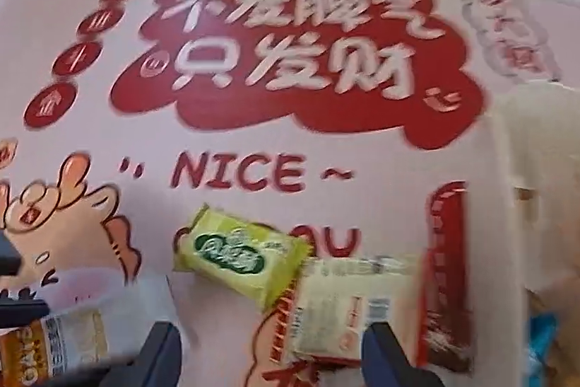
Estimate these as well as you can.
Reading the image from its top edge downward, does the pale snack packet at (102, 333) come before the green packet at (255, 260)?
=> no
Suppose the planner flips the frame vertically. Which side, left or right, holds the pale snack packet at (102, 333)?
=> left
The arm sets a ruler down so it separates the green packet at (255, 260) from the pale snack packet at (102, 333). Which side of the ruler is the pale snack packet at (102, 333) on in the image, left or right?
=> left
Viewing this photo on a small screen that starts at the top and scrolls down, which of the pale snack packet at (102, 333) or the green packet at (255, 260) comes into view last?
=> the pale snack packet
